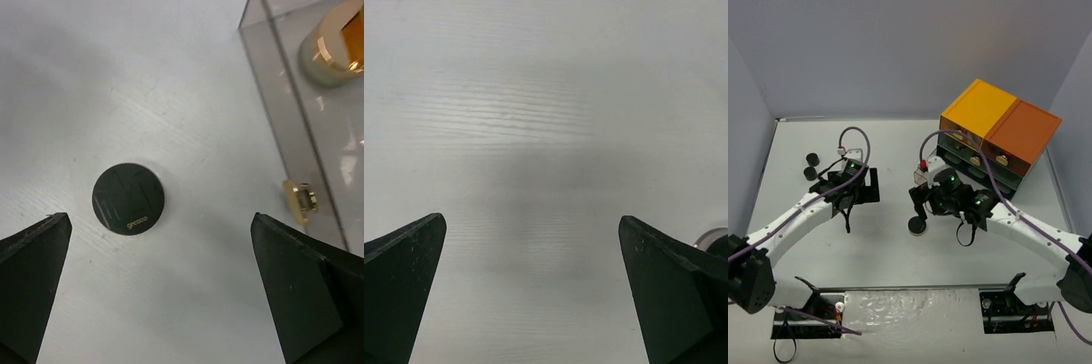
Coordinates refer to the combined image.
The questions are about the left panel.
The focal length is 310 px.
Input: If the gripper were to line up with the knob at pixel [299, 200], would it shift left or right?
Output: Right
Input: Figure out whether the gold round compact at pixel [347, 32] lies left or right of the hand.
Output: Right
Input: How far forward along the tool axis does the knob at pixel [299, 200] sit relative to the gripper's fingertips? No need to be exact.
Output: Roughly 6 centimeters
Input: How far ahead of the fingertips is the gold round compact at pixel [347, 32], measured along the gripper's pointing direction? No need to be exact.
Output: Roughly 15 centimeters
